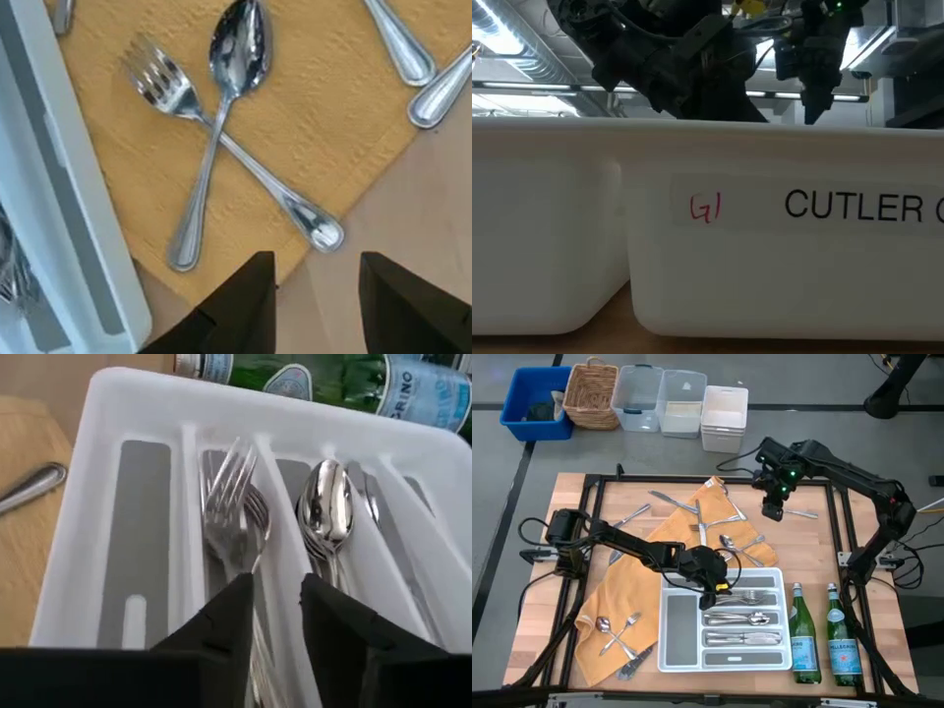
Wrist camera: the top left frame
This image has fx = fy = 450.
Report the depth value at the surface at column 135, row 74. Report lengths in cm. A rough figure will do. It's 30 cm away.
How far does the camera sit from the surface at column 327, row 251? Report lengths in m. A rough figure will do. The surface at column 327, row 251 sits about 0.29 m away.
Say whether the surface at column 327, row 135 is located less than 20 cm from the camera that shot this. no
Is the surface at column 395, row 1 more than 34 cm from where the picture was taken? no
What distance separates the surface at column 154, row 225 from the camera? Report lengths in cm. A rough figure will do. About 32 cm.
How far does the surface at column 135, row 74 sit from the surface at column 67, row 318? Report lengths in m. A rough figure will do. Roughly 0.17 m in a straight line.
